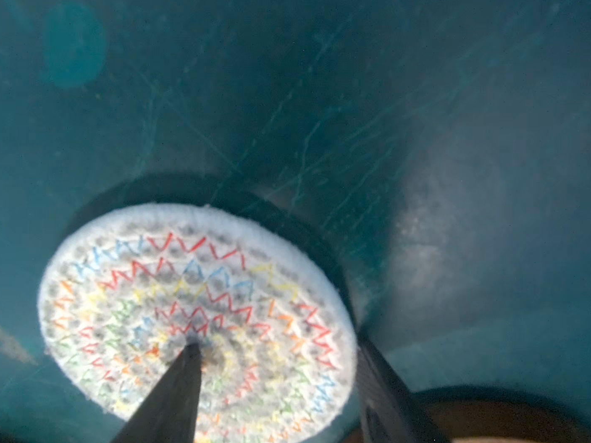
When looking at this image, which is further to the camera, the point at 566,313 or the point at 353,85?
the point at 566,313

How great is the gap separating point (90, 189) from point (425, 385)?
0.409 ft

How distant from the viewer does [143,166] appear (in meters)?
0.073

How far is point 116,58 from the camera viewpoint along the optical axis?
0.060 metres

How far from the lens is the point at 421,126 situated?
0.216ft

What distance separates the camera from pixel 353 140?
0.068 m

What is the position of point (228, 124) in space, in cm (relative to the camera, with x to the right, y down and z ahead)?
(-1.7, -2.3, 6.7)

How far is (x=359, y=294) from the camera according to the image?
3.54 inches

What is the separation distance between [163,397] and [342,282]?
0.180ft

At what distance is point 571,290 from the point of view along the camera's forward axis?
85mm

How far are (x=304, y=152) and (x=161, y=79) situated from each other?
0.124ft

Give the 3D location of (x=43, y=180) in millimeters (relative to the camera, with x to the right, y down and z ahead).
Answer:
(-73, -11, 76)

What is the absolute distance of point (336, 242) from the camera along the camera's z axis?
0.081 meters

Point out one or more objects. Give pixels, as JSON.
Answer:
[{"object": "beige rope coaster", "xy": [194, 297]}]

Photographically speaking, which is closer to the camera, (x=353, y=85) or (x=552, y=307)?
(x=353, y=85)

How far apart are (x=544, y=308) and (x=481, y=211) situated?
0.038 metres

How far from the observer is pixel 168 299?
8.2cm
